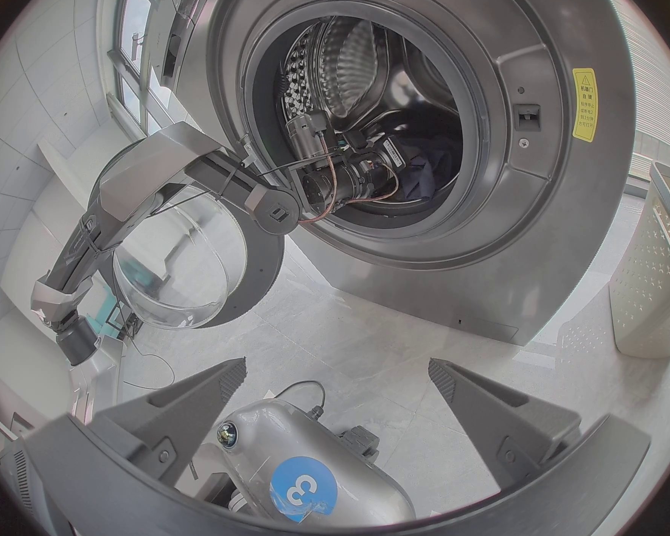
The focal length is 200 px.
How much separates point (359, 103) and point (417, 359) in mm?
645

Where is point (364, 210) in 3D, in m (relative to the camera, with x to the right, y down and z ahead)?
(0.054, -0.106, 0.349)

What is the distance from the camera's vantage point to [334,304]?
675 millimetres

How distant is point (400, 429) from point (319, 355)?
0.310m

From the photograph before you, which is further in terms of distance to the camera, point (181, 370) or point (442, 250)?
point (181, 370)

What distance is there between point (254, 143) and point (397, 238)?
28.4 cm

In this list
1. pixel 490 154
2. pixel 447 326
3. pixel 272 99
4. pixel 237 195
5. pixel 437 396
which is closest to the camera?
pixel 490 154

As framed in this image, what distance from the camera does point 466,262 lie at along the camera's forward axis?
24.4 centimetres

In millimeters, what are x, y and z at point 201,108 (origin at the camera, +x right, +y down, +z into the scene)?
(-240, -285, 243)

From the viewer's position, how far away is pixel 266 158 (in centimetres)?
29.5

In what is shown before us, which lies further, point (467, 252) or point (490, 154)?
point (467, 252)

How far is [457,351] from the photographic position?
401 millimetres

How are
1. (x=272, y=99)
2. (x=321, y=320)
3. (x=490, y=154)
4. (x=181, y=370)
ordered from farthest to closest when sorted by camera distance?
1. (x=181, y=370)
2. (x=321, y=320)
3. (x=272, y=99)
4. (x=490, y=154)

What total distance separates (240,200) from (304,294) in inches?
23.84

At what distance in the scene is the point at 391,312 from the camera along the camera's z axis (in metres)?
0.554

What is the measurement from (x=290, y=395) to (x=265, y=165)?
610 mm

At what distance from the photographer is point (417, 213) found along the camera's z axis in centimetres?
27.4

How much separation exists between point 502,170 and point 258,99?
303 mm

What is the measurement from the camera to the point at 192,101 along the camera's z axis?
9.28 inches

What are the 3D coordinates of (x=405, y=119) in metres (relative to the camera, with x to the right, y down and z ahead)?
(0.162, -0.336, 0.361)

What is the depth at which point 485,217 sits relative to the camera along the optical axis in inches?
6.99

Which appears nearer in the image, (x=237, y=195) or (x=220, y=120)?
(x=237, y=195)

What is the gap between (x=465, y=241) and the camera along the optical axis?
222 mm
